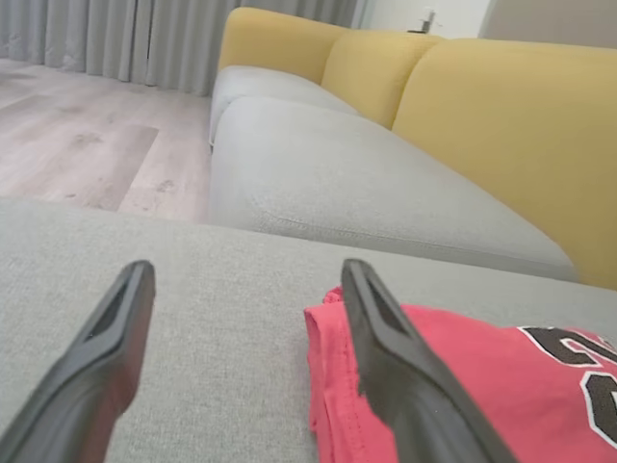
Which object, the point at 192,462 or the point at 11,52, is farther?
the point at 11,52

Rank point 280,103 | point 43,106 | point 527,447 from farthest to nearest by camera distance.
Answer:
1. point 43,106
2. point 280,103
3. point 527,447

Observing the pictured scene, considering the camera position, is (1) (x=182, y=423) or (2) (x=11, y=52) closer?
(1) (x=182, y=423)

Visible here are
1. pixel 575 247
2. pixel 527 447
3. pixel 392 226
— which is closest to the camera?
pixel 527 447

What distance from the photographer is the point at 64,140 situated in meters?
1.798

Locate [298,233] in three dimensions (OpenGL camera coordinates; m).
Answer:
(-0.015, -0.002, -0.654)

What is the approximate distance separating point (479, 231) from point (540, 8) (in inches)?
46.33

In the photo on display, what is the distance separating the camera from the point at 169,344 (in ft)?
0.900

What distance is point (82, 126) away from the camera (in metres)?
2.014

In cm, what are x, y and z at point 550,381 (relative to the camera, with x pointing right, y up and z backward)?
(12.7, -7.9, -26.2)

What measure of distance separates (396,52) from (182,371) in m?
1.765

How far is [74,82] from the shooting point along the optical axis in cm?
293.2

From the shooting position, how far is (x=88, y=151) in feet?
5.696

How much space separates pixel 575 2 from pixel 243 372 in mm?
1586

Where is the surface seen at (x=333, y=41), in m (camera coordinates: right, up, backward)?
(0.135, 1.076, -2.718)

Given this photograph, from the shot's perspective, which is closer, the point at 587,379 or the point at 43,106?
the point at 587,379

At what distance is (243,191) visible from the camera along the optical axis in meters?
0.754

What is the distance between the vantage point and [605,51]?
3.224ft

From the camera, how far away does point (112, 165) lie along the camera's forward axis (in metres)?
1.661

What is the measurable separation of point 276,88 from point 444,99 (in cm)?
71.1

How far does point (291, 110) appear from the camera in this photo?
4.434ft

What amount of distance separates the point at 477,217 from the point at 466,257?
117 millimetres

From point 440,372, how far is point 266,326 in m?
0.248
